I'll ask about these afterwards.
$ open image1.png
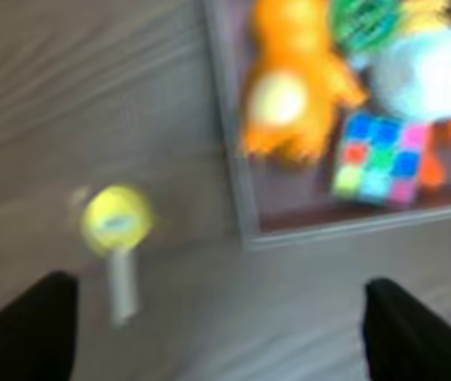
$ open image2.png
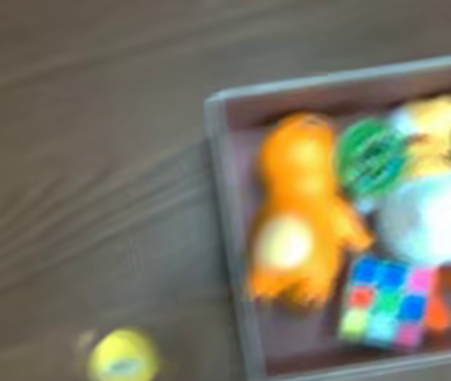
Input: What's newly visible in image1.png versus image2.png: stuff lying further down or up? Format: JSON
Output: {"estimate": "down"}
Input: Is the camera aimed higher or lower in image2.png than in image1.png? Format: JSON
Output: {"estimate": "higher"}
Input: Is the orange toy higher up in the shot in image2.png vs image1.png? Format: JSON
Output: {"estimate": "no"}
